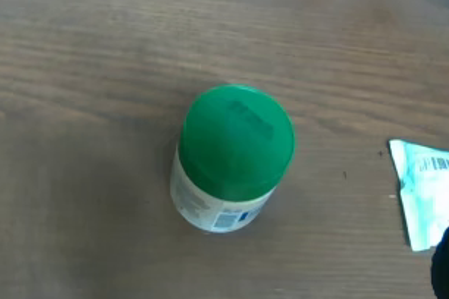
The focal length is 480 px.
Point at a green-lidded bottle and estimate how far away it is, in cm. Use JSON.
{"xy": [235, 150], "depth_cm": 26.6}
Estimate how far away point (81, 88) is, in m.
0.369
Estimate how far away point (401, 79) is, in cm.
41.9
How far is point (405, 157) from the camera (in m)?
0.370
